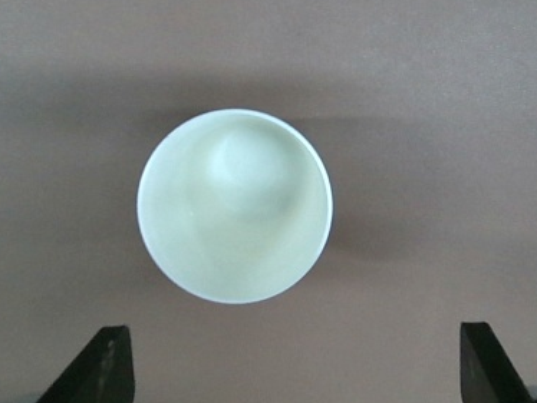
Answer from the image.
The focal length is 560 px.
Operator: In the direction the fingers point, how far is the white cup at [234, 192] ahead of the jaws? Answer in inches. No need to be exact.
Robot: About 5 inches along the axis.
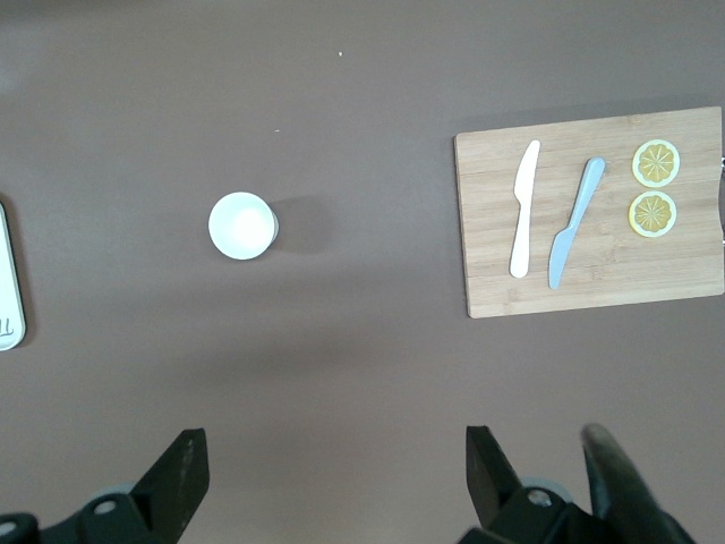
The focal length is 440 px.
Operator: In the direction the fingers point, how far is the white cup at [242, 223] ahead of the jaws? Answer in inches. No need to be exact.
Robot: About 14 inches along the axis.
